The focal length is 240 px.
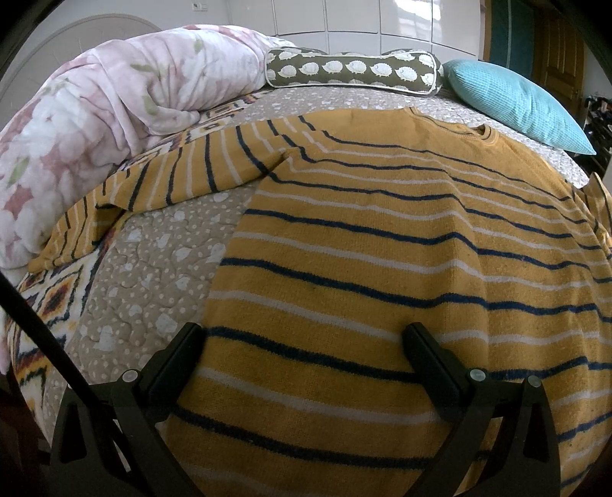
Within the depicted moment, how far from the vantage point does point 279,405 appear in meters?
0.078

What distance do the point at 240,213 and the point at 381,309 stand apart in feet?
0.391

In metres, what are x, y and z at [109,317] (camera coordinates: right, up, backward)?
(-0.129, -0.040, -0.113)

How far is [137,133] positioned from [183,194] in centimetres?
26.7

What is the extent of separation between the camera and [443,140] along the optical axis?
217 millimetres

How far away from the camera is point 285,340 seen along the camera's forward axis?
0.097 metres

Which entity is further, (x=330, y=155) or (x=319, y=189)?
(x=330, y=155)

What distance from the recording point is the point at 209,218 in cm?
16.8

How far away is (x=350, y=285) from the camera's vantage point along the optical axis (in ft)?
0.379

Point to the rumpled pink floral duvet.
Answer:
[115,115]

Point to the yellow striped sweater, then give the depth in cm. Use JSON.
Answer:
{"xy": [402, 268], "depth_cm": 11.9}

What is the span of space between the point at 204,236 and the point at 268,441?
0.442ft

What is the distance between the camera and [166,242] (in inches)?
6.17

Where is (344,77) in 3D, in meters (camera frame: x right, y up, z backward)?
(0.087, 0.389, -0.398)

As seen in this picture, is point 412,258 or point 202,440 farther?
point 412,258

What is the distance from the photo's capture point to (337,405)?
0.080 metres

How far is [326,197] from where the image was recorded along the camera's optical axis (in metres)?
0.161

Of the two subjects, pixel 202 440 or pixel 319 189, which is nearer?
pixel 202 440

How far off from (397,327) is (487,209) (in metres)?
0.132
